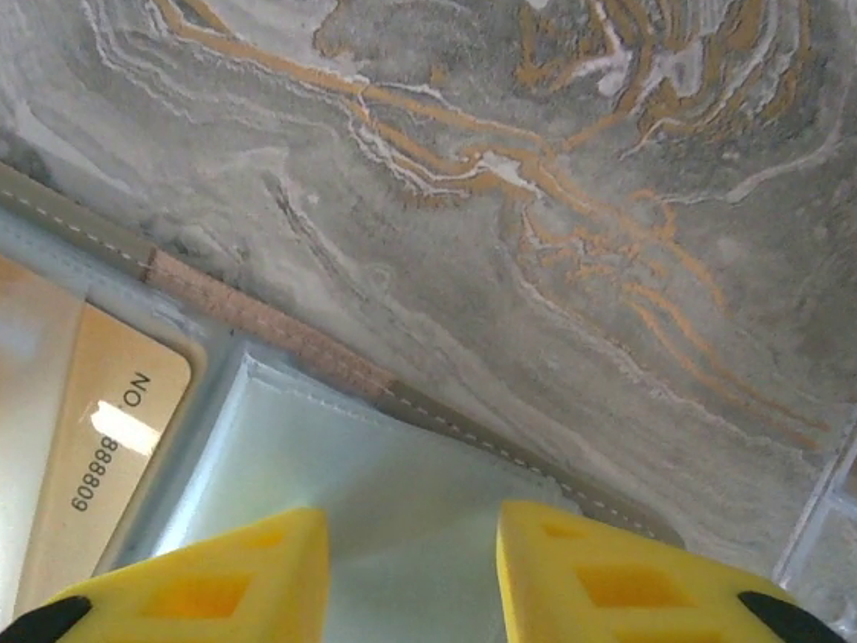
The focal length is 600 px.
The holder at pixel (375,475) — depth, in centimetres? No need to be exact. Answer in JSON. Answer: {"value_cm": 10}
